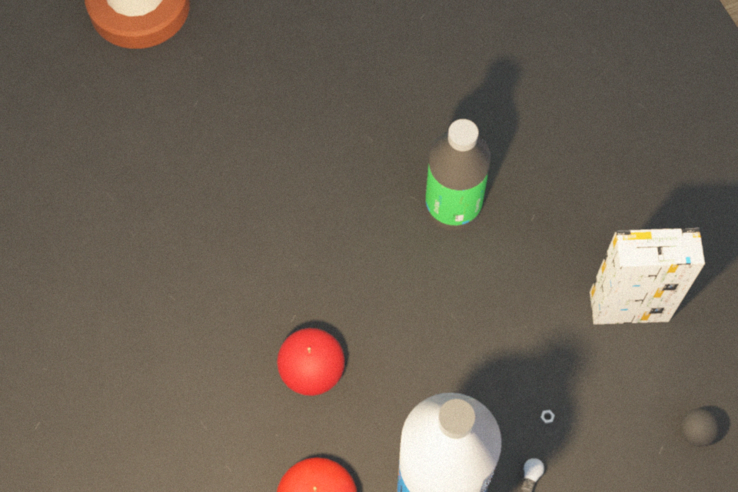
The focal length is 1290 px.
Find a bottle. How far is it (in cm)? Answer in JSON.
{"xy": [457, 177], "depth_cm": 135.6}
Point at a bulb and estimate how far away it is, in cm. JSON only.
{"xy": [532, 473], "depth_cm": 134.4}
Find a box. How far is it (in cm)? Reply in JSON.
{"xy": [646, 275], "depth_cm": 129.8}
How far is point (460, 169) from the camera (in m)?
1.35
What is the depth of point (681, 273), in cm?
129.6
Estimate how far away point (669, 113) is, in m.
1.53
